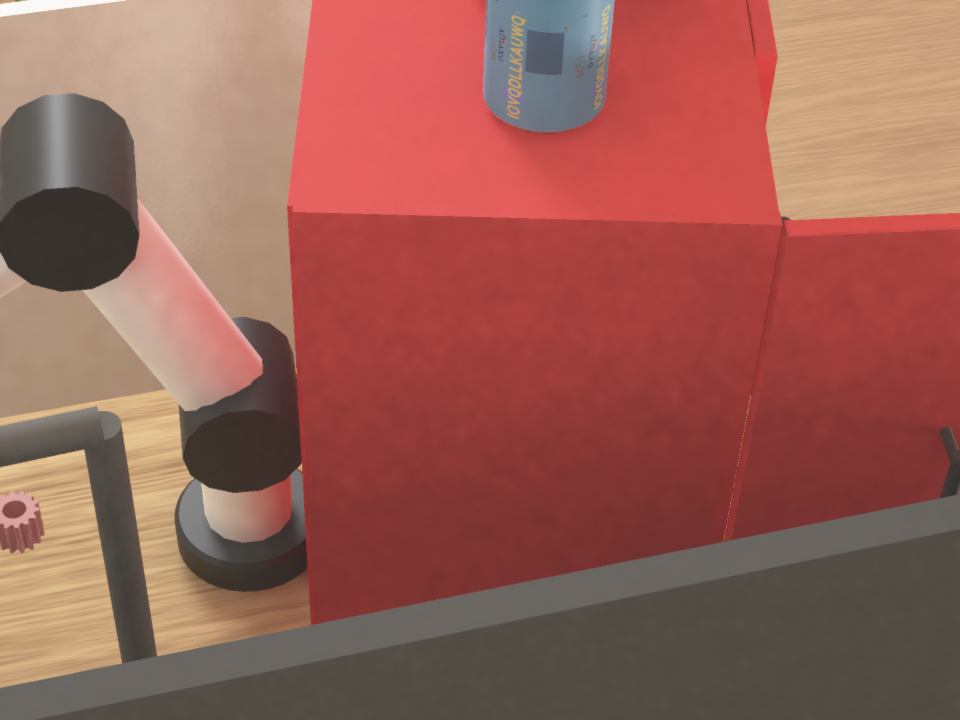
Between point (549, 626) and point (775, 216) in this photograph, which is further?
point (775, 216)

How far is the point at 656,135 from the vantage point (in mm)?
1134

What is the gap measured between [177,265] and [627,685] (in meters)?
0.533

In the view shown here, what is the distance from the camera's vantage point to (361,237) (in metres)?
1.088

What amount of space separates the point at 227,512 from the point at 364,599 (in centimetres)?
19.3

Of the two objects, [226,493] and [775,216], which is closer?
[775,216]

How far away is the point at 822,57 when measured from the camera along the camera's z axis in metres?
3.134

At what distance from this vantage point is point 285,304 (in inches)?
83.47

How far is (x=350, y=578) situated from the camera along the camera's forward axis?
1.309 meters

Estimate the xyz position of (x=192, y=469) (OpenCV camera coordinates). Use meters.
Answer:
(-0.212, 0.081, 1.403)

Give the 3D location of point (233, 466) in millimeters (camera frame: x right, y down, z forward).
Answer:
(-183, 79, 1408)

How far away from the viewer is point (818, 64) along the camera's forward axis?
312.0cm

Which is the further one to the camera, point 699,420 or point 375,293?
point 699,420

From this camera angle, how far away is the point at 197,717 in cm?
84.1

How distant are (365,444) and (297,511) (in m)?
0.322

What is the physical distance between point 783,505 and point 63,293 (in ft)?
3.355

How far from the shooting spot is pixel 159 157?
193.1 cm
